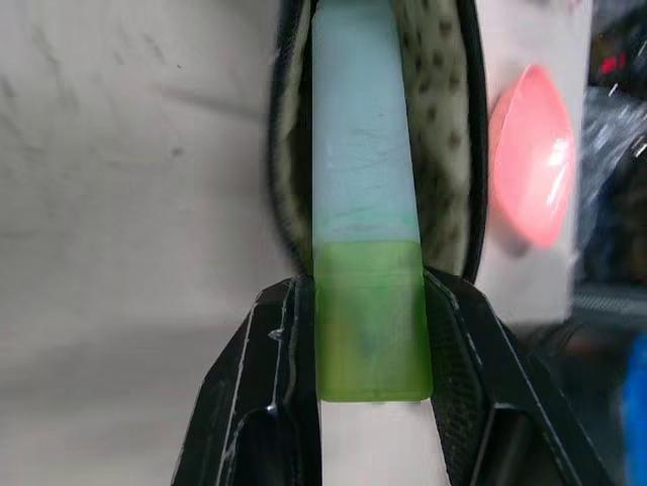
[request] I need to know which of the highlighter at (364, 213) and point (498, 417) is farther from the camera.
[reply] highlighter at (364, 213)
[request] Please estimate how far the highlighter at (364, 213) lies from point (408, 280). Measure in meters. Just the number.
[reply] 0.019
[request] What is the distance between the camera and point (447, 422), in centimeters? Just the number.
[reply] 7.6
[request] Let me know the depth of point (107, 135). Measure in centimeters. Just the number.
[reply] 15.2
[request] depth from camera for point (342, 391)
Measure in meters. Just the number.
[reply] 0.084
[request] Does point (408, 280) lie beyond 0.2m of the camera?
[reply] Nope.
